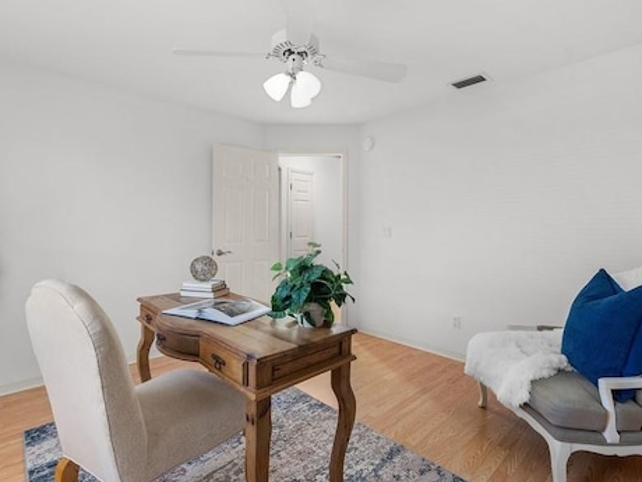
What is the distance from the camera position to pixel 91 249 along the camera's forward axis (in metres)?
2.98

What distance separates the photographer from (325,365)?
140 centimetres

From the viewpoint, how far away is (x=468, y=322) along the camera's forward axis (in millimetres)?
3183

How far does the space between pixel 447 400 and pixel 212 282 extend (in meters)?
1.82

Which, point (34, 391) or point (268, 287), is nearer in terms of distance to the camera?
point (34, 391)

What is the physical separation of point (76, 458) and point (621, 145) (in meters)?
3.39

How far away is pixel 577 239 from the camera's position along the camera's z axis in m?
2.53

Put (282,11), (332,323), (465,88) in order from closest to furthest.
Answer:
(332,323) < (282,11) < (465,88)

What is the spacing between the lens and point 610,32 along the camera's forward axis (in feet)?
6.95

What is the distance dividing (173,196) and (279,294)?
8.05 ft

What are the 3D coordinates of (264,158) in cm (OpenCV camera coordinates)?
(-64, -94, 403)

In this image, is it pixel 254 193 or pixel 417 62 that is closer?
pixel 417 62

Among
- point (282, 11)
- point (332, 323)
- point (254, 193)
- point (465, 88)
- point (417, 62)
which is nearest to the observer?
point (332, 323)

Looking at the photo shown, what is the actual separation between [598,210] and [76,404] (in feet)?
10.2

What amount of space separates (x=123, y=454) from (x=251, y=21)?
6.99ft

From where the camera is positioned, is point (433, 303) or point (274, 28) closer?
point (274, 28)

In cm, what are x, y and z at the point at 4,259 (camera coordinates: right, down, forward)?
(-228, 13, 260)

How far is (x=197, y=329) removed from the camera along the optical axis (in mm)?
1450

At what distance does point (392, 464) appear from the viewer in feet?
5.99

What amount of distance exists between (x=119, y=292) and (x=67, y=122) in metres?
1.45

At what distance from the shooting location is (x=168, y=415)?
1.32 meters

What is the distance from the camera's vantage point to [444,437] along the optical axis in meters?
2.06

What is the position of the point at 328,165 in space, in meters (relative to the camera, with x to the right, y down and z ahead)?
(0.13, -1.25, 5.84)
